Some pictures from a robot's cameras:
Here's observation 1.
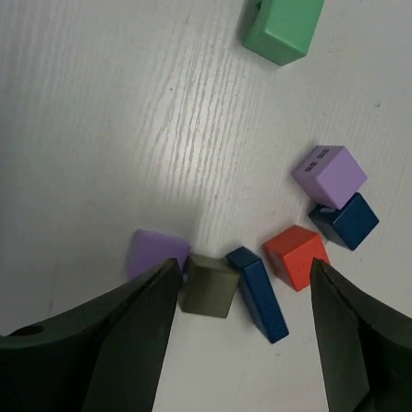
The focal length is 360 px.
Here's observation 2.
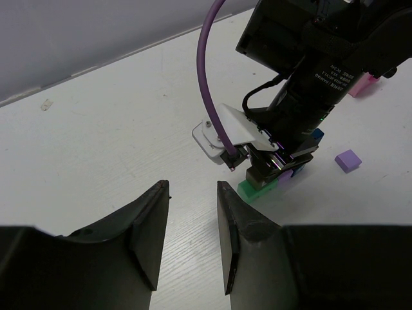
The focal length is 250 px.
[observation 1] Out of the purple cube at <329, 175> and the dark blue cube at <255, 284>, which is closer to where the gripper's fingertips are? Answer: the dark blue cube
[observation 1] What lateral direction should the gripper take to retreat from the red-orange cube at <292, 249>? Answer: left
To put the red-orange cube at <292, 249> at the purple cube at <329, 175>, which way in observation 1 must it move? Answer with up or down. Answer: up
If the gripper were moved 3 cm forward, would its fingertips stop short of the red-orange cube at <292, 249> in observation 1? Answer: yes
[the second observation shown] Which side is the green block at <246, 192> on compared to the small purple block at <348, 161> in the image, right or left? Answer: left
